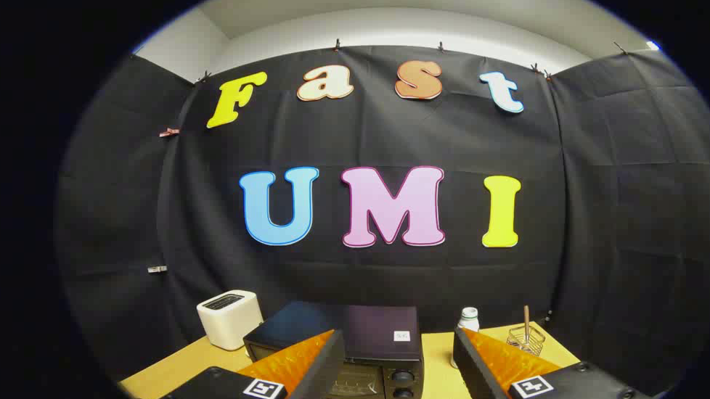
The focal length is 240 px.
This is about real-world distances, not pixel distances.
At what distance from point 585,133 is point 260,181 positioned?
143.8 cm

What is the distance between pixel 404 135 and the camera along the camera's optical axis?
841 millimetres

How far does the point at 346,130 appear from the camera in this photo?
0.864 m

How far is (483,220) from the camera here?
777mm

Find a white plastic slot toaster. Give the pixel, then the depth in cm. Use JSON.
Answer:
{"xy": [230, 318], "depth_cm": 51.3}

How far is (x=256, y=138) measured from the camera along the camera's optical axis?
0.895 metres

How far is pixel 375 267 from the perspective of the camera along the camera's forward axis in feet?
2.575

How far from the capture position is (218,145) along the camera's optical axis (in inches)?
35.76

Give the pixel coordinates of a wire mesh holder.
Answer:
(527, 339)

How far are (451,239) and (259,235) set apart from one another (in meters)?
0.705

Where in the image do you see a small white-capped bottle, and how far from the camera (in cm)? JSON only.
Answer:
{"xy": [467, 321], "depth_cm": 41.6}

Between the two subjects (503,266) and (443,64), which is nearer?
(503,266)

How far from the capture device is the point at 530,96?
0.832 meters

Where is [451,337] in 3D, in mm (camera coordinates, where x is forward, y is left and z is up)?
(558, -276, -477)

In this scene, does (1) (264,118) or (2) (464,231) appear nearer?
(2) (464,231)

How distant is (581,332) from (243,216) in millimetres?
1554

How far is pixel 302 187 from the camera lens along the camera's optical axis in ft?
2.785

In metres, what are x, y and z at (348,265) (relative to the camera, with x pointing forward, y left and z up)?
(0.797, 0.029, -0.258)

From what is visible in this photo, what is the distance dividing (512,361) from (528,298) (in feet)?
3.237

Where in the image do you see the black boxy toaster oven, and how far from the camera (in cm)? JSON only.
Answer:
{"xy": [359, 358], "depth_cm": 27.7}
